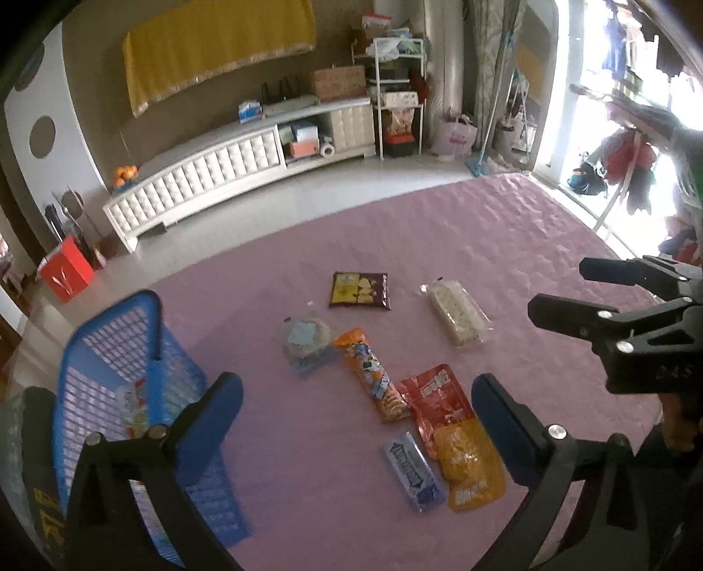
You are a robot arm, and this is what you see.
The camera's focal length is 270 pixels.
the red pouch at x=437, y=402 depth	243 mm
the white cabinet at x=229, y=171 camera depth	1276 mm
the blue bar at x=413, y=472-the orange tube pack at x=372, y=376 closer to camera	the blue bar
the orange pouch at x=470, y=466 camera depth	196 mm
